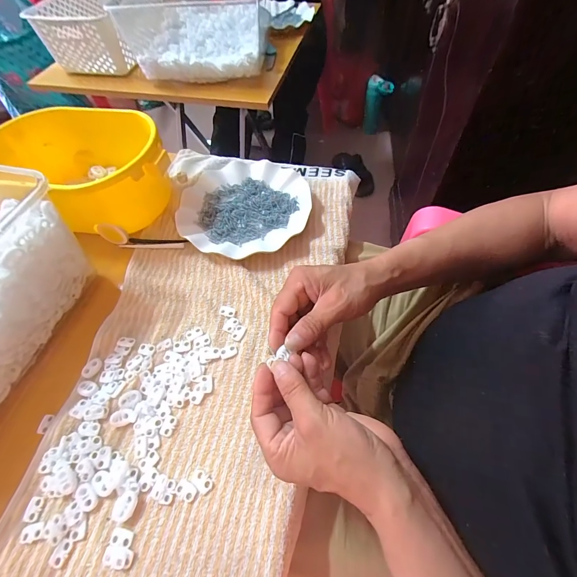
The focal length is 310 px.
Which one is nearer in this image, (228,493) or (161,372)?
(228,493)

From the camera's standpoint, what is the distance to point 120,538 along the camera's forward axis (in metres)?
0.256

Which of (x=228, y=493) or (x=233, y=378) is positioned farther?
(x=233, y=378)

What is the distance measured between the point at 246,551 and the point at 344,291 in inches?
9.01

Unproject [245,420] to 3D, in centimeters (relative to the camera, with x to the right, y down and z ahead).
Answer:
(-4.2, 12.9, 30.1)

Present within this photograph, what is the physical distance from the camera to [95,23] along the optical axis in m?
0.622

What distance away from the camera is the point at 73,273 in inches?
13.98

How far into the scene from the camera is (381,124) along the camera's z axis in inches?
55.19

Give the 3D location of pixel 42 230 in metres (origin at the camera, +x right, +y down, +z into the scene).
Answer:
(-0.243, -0.057, 0.303)

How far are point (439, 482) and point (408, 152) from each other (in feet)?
2.980

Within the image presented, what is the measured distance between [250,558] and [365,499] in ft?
0.387

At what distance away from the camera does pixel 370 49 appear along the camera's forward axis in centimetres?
123.8

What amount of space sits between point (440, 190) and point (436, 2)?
70.8 centimetres

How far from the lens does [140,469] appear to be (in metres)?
0.281

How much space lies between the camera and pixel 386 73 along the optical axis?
1.283 m

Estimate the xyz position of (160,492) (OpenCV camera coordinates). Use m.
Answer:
(-0.112, 0.179, 0.269)

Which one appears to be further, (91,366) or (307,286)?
(91,366)

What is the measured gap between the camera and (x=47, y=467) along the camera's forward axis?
28.5 cm

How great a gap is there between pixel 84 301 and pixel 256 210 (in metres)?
0.254

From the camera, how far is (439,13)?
629 mm

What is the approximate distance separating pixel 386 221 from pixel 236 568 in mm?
1430
